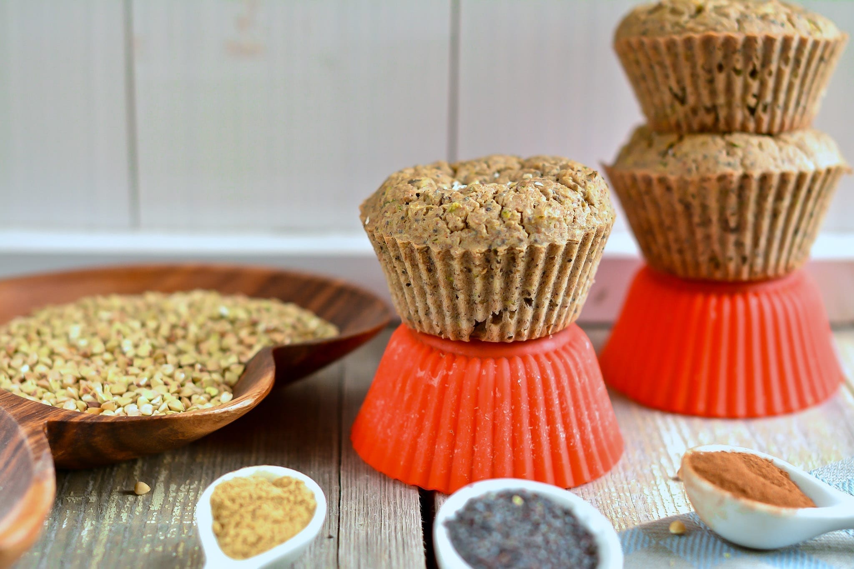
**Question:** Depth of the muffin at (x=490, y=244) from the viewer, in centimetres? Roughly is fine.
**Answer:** The depth is 28 cm.

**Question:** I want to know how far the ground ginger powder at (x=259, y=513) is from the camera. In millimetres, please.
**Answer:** 266 mm, roughly.

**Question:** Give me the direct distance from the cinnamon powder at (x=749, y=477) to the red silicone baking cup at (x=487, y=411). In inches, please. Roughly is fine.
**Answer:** roughly 3 in

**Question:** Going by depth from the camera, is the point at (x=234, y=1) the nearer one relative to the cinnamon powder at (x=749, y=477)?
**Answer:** no

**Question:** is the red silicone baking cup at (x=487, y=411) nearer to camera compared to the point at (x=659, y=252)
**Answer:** yes

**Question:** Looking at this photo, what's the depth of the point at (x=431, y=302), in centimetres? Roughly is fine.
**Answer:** About 30 cm.

